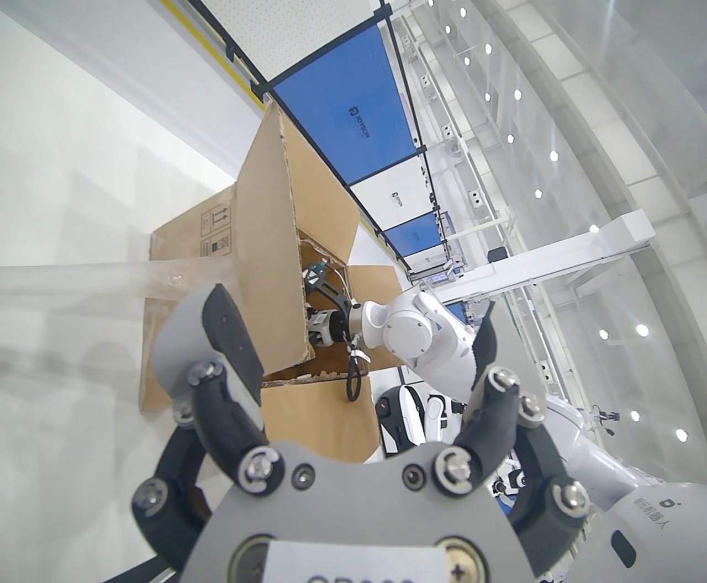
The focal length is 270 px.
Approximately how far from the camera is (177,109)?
1307 millimetres

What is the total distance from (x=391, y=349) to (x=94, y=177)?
0.46 meters

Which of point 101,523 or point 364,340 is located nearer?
point 101,523

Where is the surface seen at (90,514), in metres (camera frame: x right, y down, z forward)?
(-0.254, 0.209, 0.218)

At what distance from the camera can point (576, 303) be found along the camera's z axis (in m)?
6.42

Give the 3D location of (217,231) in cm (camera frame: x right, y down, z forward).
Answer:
(-16.6, -7.0, 30.1)

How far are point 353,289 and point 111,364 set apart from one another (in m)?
0.38

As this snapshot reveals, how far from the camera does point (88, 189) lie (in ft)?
0.98

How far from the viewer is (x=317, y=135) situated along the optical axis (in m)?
2.60

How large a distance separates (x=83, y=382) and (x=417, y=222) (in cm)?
457.9

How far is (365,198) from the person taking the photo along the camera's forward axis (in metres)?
3.63

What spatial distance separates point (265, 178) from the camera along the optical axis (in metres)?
0.24

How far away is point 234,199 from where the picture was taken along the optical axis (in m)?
0.30

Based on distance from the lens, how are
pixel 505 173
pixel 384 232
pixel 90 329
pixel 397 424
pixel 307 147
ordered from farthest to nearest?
1. pixel 505 173
2. pixel 384 232
3. pixel 397 424
4. pixel 307 147
5. pixel 90 329

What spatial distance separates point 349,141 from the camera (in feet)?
8.98

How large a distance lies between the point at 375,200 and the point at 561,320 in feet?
19.31
